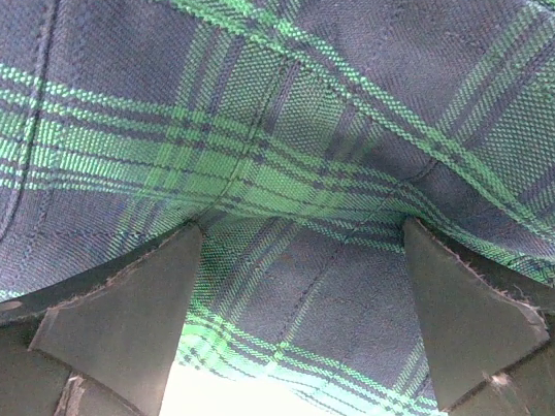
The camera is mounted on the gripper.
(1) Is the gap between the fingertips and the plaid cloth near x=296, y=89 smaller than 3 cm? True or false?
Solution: False
